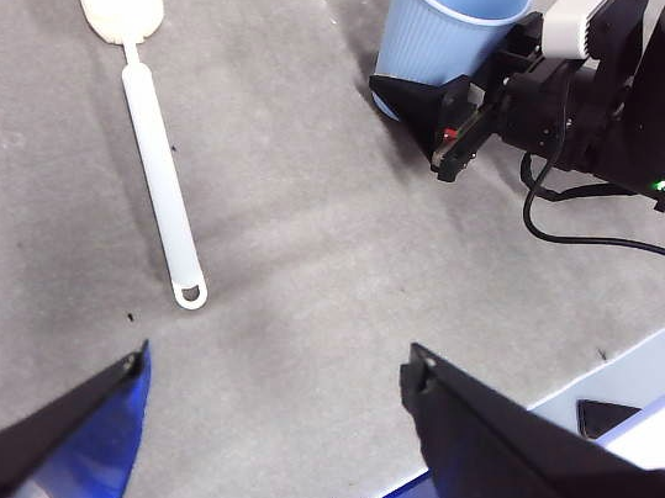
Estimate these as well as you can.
In a horizontally flipped copy of this photo, which side of the cup would the handle be on: left or right? Format: JSON Answer: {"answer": "right"}
If the cup and the handle were accidentally swapped, on which side of the handle would the cup then be, left or right? Format: JSON Answer: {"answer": "left"}
